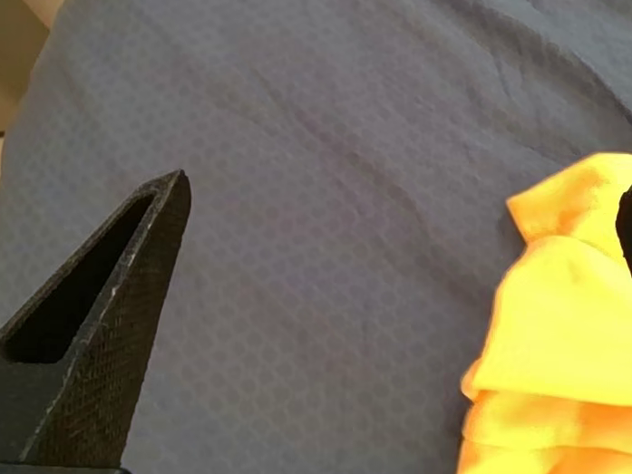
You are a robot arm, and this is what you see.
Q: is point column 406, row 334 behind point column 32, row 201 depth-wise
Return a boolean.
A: false
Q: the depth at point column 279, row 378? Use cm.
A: 23.7 centimeters
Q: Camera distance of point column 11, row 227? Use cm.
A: 28.3 centimeters
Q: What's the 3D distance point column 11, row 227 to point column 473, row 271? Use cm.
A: 21.1 centimeters
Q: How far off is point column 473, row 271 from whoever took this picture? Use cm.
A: 24.0 centimeters
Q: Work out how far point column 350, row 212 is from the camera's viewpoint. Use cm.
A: 25.8 centimeters
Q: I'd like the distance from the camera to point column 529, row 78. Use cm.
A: 26.7 centimeters
